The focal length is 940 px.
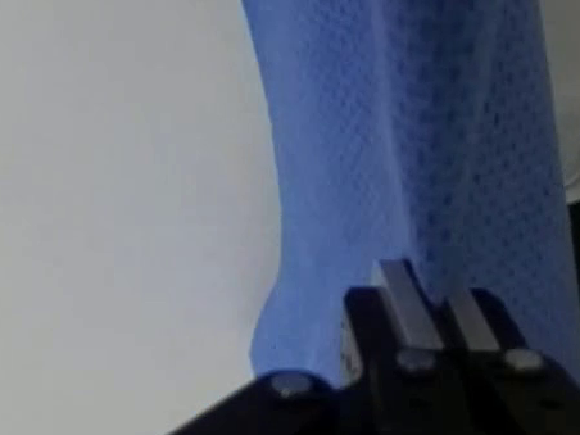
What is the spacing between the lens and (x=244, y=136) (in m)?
0.28

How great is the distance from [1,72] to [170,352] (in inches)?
4.17

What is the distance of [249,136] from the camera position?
0.928 feet

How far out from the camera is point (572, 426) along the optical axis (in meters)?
0.12

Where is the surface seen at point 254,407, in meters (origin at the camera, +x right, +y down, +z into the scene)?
(-0.004, 0.024, 0.116)

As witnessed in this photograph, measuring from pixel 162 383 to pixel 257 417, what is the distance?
0.20 meters

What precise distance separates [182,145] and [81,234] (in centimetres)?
4.1

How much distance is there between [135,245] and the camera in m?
0.29

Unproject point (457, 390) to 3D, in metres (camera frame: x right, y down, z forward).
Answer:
(0.022, 0.023, 0.125)

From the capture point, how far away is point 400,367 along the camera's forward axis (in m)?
0.13

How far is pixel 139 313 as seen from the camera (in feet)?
0.98

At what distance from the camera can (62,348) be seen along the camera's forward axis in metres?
0.30

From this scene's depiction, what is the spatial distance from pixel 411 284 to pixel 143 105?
136 mm

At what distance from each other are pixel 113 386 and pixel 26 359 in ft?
0.10

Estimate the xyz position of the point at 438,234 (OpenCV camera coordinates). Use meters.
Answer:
(0.026, 0.003, 0.165)

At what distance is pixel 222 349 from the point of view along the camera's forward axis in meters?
0.31

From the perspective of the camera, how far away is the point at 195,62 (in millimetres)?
270
